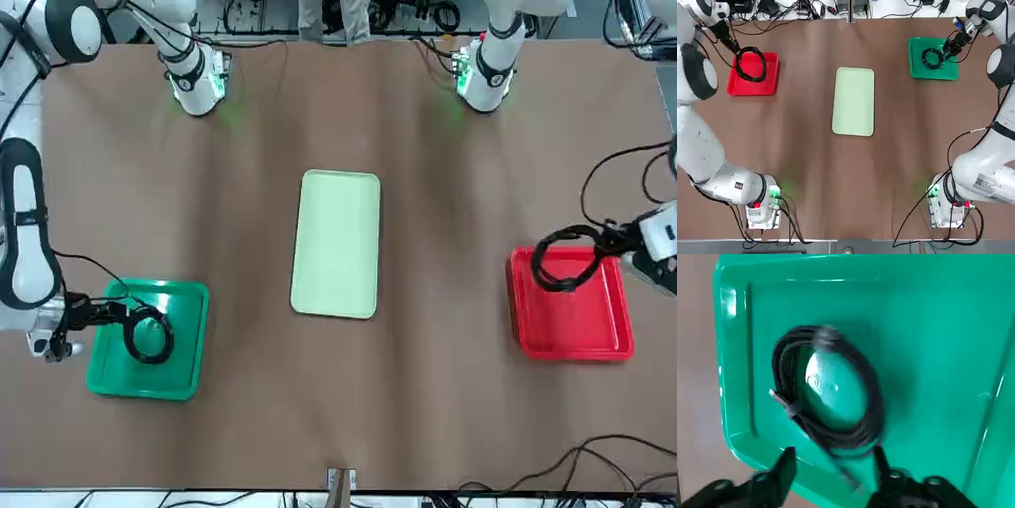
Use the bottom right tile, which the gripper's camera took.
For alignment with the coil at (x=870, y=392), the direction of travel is right.
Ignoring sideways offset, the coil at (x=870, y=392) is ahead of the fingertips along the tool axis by 1.0 inches.
